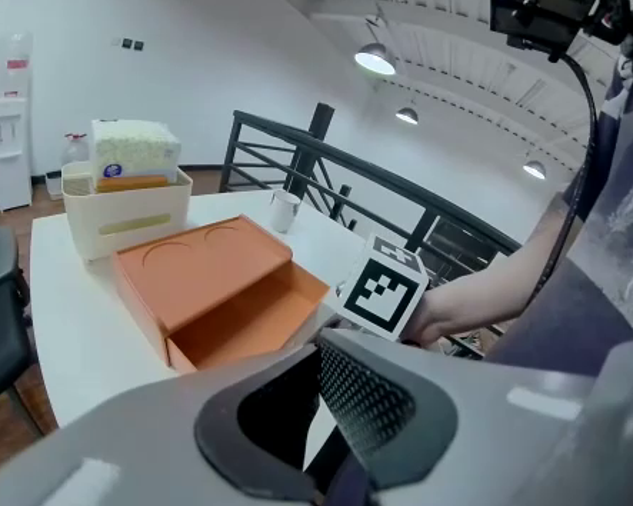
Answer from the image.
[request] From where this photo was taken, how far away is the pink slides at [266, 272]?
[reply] Not in view.
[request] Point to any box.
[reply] [209, 275]
